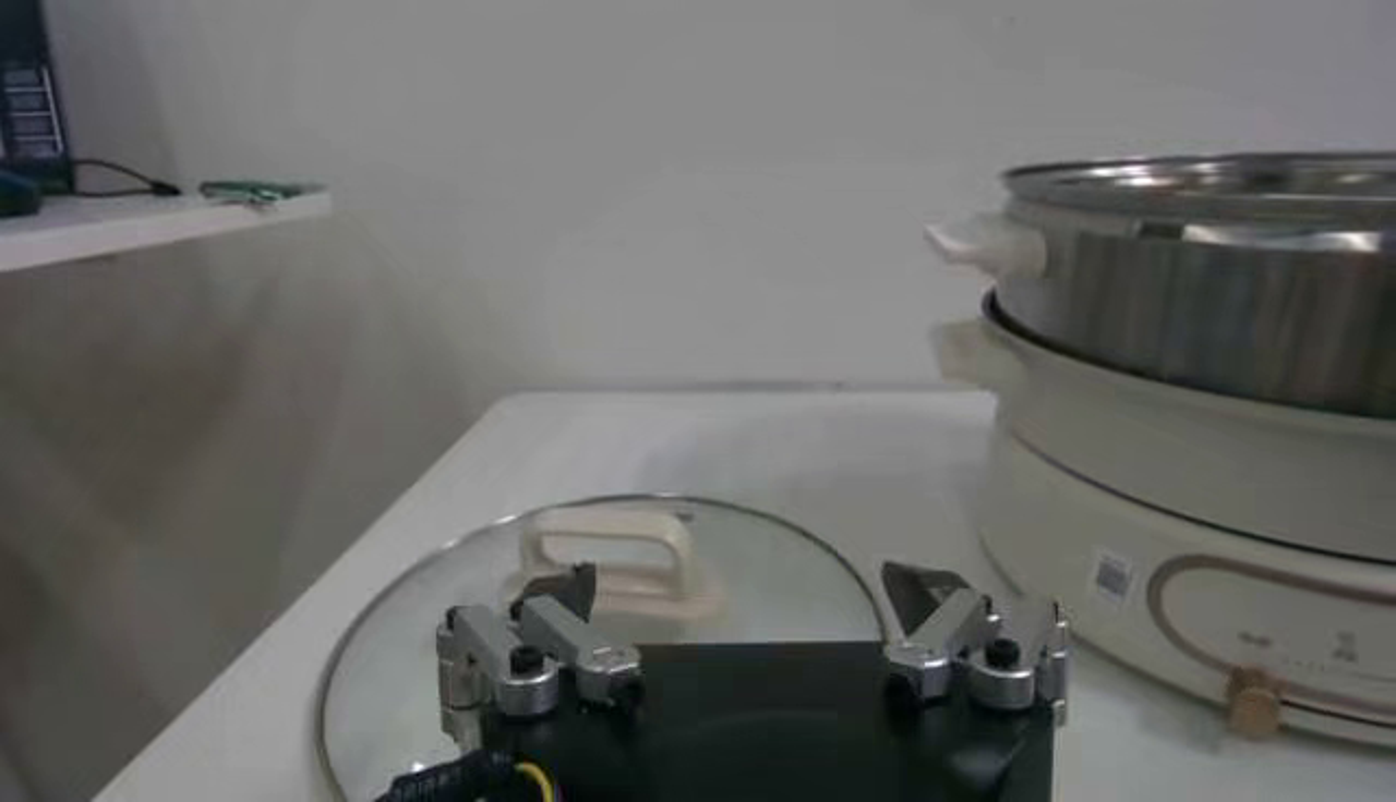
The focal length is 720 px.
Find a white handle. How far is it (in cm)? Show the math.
Location: (991, 242)
Edges: (934, 246), (1045, 246)
Size in pixels = 1045 - 934 = 111 px
Real size: about 4.9 cm
Distance = focal length * real size / size in pixels = 720 * 4.9 / 111 = 31.8 cm
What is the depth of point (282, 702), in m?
0.347
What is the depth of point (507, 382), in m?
0.746
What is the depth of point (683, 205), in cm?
66.4
